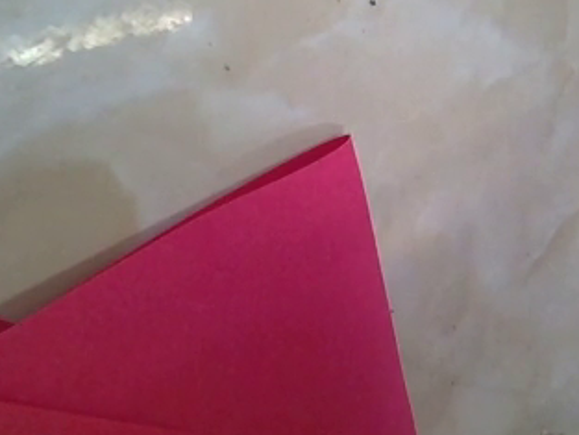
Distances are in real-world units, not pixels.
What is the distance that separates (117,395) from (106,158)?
0.026m

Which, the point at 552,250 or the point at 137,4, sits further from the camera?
the point at 552,250

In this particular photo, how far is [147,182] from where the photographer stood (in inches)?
3.23

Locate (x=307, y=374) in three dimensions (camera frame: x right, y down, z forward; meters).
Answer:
(0.003, 0.022, 0.101)

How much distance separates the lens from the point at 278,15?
0.091 metres

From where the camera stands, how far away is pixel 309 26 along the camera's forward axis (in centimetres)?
9.4

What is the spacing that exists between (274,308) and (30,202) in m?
0.035

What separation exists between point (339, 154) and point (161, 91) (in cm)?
2.8

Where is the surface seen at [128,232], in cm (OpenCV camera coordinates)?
(-1.8, 0.2, 8.1)

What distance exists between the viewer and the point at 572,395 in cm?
16.3

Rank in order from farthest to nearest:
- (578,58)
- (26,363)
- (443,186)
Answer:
1. (578,58)
2. (443,186)
3. (26,363)

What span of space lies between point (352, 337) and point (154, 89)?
0.047m

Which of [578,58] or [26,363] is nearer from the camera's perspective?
[26,363]

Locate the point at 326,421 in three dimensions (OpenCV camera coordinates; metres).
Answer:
(0.005, 0.030, 0.105)

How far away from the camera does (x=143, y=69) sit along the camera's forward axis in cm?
8.0

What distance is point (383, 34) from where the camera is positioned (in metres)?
0.104

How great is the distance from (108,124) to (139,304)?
0.020 metres

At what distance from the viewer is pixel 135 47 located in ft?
0.258

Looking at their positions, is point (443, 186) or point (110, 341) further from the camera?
point (443, 186)

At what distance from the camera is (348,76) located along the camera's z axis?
0.329 ft

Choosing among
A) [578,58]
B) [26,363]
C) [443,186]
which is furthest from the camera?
[578,58]

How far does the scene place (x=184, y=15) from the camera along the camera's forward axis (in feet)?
0.269

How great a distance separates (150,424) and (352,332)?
34 millimetres
